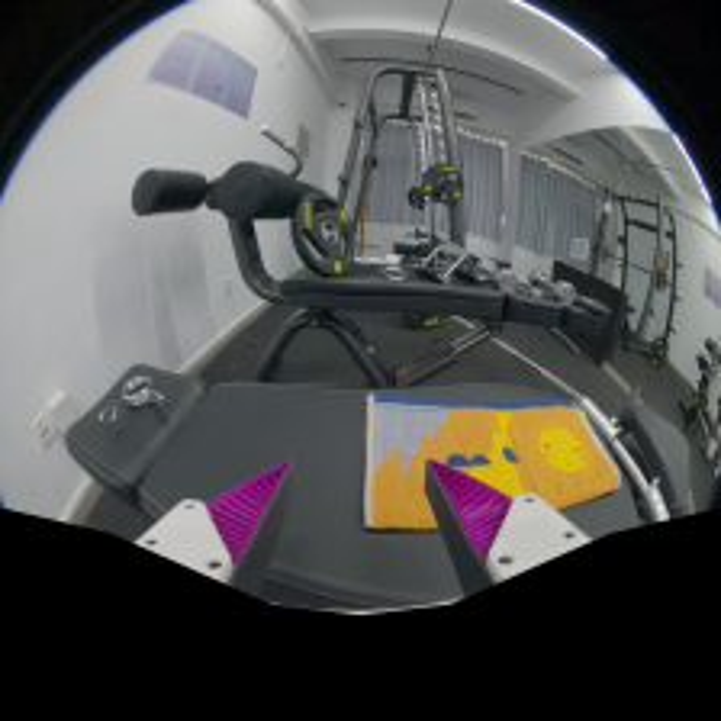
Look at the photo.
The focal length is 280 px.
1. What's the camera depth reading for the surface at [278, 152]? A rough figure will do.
approx. 176cm
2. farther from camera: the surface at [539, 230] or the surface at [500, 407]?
the surface at [539, 230]
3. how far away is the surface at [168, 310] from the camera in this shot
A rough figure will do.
approx. 104cm
